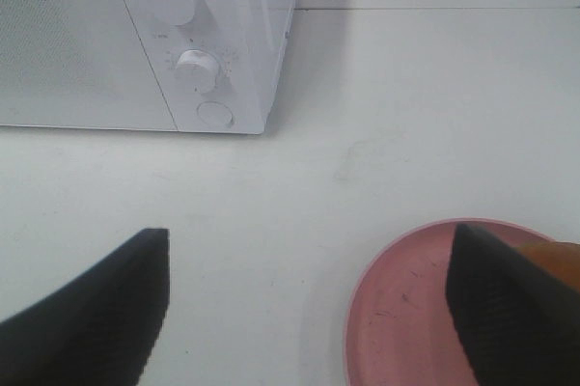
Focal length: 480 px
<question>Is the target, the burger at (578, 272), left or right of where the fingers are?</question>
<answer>right</answer>
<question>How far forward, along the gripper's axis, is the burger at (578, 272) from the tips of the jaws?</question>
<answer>0.136 meters</answer>
